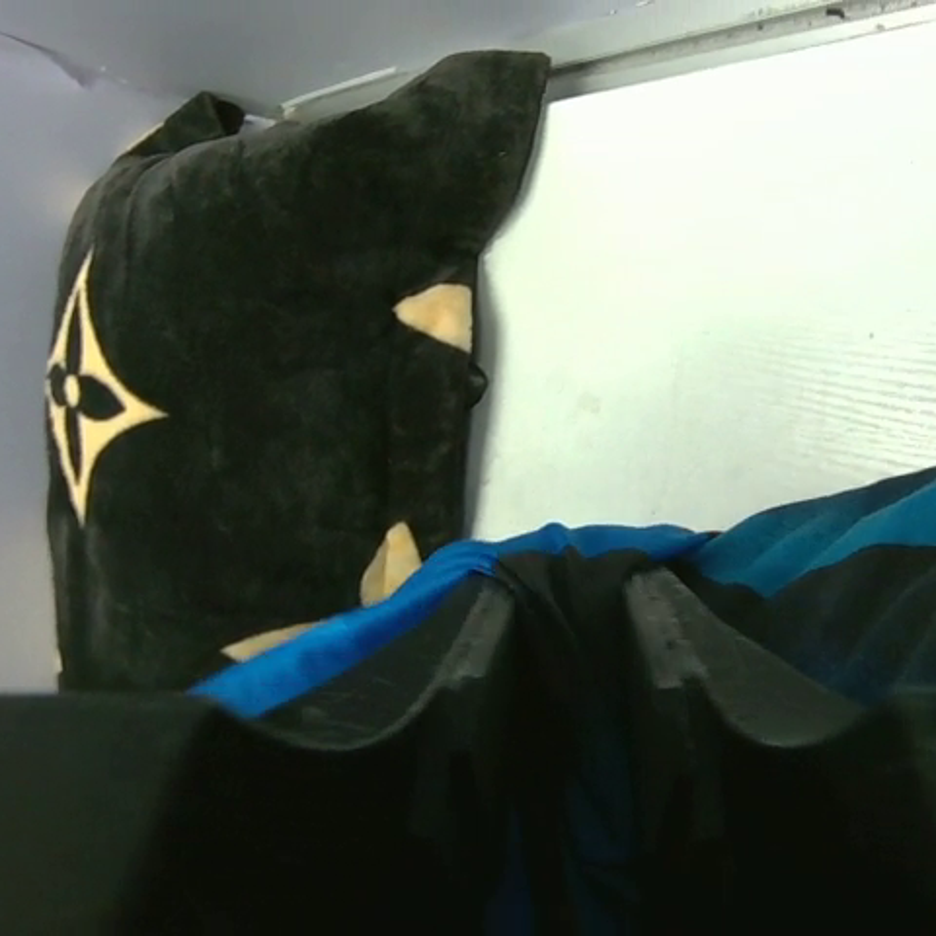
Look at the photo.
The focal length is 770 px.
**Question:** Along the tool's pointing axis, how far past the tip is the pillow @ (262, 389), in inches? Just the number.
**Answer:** 8.7

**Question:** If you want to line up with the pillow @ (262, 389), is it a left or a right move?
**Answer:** left

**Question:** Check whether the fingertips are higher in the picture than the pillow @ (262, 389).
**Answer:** no

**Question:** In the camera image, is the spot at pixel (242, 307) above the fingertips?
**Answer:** yes

